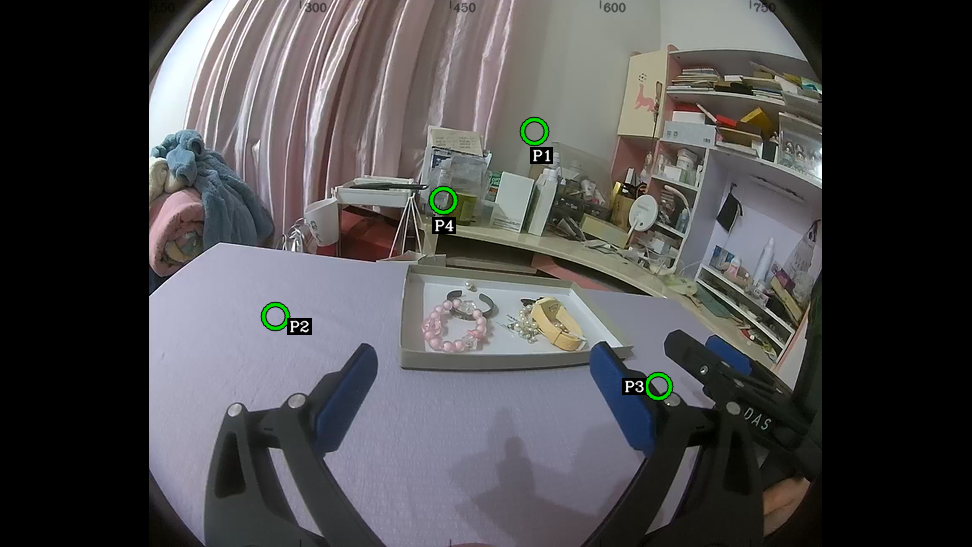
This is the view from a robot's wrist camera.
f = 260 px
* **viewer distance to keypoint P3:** 26.8 centimetres
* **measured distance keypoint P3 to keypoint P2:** 50.2 centimetres
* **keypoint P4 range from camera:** 72.5 centimetres
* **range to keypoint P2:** 23.6 centimetres
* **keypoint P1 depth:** 102.7 centimetres
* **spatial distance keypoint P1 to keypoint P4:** 63.0 centimetres
